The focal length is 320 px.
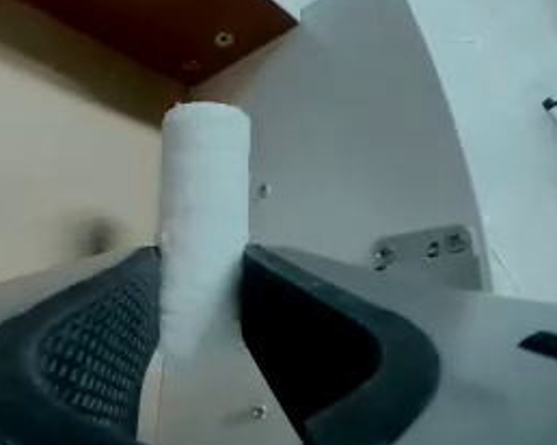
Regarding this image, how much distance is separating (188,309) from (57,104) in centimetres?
13.1

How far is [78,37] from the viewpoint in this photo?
148 millimetres

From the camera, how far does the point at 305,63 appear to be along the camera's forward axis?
159 mm

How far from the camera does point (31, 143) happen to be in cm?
13.5

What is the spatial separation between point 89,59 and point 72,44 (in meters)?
0.01

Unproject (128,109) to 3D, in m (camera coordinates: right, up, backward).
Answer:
(-0.092, 0.066, -0.178)

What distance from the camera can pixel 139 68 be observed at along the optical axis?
0.594 feet

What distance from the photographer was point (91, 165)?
0.530 feet

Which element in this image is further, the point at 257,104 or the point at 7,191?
the point at 257,104

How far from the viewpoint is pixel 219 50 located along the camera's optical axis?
0.18m

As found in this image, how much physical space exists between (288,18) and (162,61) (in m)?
0.09

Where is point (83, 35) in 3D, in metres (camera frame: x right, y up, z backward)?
(-0.118, 0.107, -0.150)

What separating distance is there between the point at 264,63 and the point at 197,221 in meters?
0.12

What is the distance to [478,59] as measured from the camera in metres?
1.34

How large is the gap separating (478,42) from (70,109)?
1.85 meters

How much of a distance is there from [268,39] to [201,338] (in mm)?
160

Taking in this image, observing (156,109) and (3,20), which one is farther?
(156,109)

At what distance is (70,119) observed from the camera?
0.15 metres

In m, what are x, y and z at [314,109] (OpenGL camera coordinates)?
(0.019, 0.053, -0.153)

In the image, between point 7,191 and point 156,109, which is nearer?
point 7,191

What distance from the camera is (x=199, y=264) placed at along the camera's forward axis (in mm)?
109
